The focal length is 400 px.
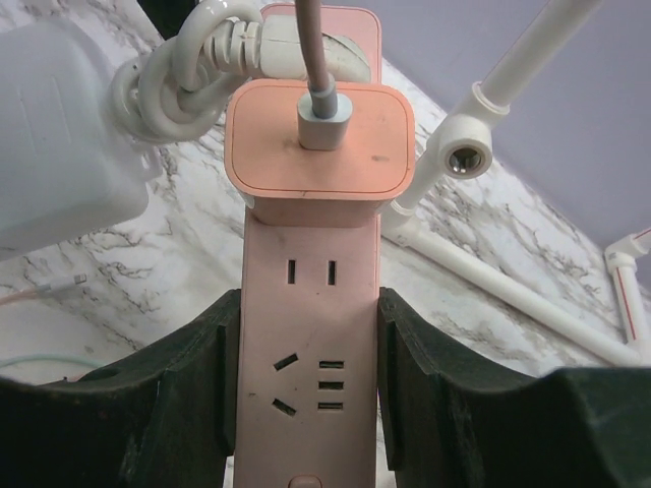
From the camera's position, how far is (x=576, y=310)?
0.497 meters

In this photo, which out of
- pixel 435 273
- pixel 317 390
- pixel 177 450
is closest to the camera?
pixel 177 450

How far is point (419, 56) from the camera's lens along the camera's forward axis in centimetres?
60.2

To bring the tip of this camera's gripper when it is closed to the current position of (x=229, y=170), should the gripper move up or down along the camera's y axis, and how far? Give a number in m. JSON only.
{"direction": "up", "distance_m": 0.036}

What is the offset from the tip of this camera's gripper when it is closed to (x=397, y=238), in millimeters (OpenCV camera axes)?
(76, -27, 257)

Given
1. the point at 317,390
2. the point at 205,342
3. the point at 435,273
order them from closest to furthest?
the point at 205,342 → the point at 317,390 → the point at 435,273

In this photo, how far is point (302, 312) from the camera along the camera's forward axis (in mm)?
119

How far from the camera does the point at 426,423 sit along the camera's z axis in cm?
6.6

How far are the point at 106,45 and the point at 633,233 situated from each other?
70.7 centimetres

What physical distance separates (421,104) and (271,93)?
22.06 inches

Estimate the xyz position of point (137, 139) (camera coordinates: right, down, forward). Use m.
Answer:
(-0.072, -0.040, 0.149)

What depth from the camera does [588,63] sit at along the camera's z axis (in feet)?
1.609

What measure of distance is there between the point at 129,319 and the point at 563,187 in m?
0.600

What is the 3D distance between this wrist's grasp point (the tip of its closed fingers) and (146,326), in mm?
182

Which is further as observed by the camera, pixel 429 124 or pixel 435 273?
pixel 429 124

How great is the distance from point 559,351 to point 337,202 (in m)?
0.457

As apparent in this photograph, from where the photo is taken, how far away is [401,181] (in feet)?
0.291

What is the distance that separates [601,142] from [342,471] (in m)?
0.591

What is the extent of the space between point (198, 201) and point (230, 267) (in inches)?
2.69

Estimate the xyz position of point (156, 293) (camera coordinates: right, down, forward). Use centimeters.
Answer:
(-12.7, 3.5, 29.4)

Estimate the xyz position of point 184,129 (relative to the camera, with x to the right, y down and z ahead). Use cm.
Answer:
(-4.9, -4.0, 13.6)

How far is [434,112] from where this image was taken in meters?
0.601

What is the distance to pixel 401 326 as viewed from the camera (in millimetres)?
102

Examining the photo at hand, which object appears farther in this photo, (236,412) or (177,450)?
(236,412)

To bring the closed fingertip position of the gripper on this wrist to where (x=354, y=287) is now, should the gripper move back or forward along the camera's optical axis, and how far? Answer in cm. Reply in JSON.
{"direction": "back", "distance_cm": 2.9}

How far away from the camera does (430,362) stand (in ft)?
0.259

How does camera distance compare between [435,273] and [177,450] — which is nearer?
[177,450]
